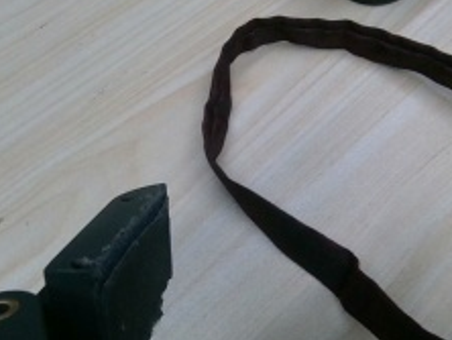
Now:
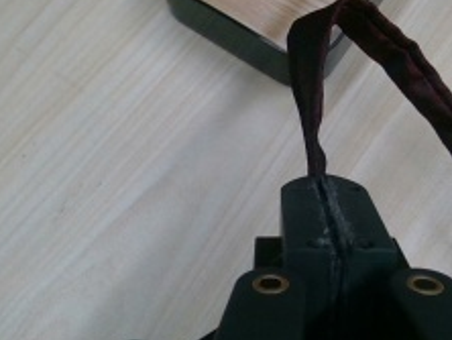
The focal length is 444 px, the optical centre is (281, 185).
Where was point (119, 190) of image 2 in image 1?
[162, 79]
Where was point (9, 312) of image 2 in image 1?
[20, 178]
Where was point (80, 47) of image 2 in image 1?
out of view
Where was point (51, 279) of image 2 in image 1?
[72, 152]
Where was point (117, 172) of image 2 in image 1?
[164, 63]
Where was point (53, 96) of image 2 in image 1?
out of view
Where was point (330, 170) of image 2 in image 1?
[396, 81]
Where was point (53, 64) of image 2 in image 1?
out of view
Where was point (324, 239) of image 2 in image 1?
on the gripper
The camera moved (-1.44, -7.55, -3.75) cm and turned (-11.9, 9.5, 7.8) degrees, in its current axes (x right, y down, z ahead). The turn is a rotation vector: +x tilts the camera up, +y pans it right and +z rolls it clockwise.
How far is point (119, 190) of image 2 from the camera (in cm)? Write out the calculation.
Same point in image 1: (162, 79)
Lens distortion: small
With the camera's turn undone = (162, 79) rotated by (11.9, -9.5, -7.8) degrees = (43, -10)
Parallax in y = -10 - 190 = -200 px
Pixels from centre = -10 - 185 = -195 px
Depth = (focal length × move down - pixels from centre × move ahead) / parallax = (444 × (-7.55) - (-195) × (-3.75)) / (-200) = (-3352.2 - 731.25) / (-200) = -4083.45 / (-200) = 20.4 cm
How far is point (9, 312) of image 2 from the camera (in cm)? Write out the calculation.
Same point in image 1: (20, 178)
Lens distortion: small
With the camera's turn undone = (20, 178) rotated by (11.9, -9.5, -7.8) degrees = (-102, 124)
Parallax in y = 124 - 312 = -188 px
Pixels from centre = 124 - 185 = -61 px
Depth = (focal length × move down - pixels from centre × move ahead) / parallax = (444 × (-7.55) - (-61) × (-3.75)) / (-188) = (-3352.2 - 228.75) / (-188) = -3580.95 / (-188) = 19.0 cm
